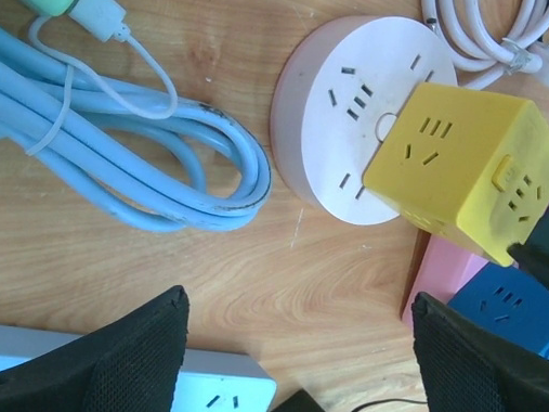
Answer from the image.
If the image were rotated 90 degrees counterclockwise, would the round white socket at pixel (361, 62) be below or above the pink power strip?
below
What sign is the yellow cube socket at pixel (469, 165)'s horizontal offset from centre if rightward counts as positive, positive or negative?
positive
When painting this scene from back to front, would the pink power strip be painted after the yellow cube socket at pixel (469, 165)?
no
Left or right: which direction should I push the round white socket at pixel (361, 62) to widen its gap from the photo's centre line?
right
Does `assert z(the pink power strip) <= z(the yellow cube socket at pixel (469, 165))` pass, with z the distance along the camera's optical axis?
no
